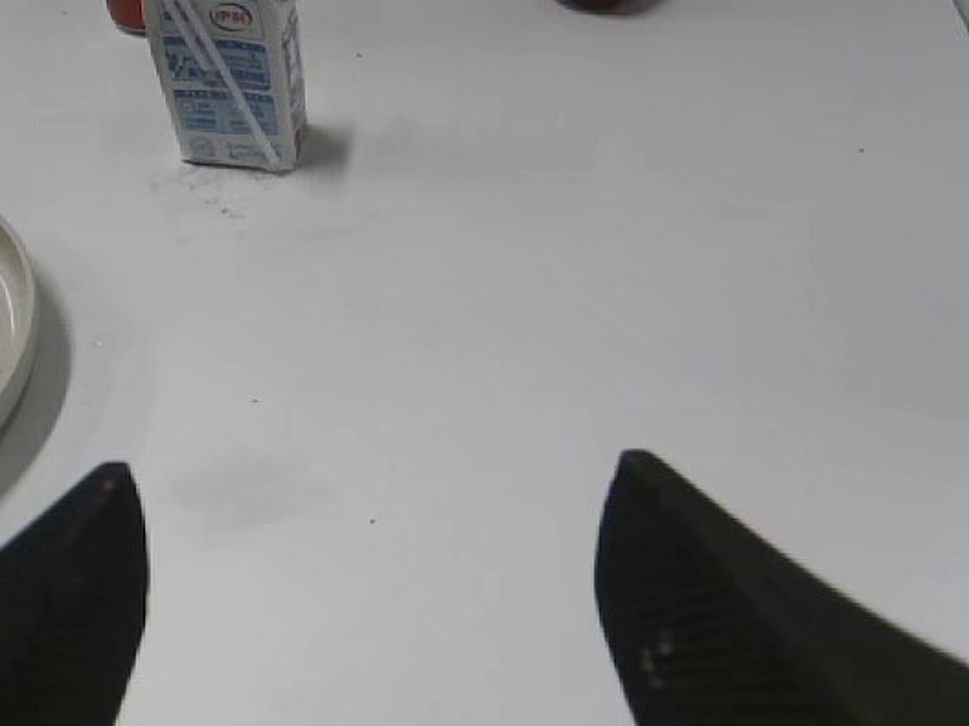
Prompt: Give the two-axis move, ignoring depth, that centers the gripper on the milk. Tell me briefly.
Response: 6.3cm left and 2.0cm up, then it's aligned.

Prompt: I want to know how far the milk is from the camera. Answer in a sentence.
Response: The depth is 41.7cm.

